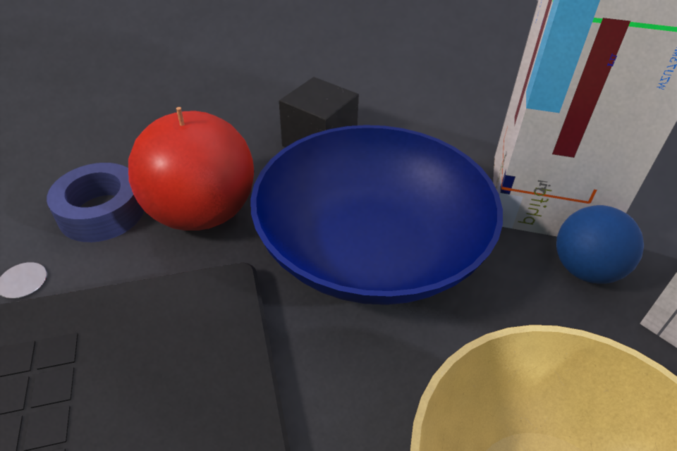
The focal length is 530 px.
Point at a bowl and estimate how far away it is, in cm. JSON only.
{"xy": [376, 213], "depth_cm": 33.1}
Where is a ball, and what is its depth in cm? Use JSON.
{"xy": [599, 244], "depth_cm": 27.2}
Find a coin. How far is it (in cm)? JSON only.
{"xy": [22, 280], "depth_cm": 29.2}
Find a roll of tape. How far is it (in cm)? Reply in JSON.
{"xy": [87, 189], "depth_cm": 33.6}
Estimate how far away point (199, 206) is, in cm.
28.7
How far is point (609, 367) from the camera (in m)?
0.22
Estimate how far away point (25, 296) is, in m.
0.28
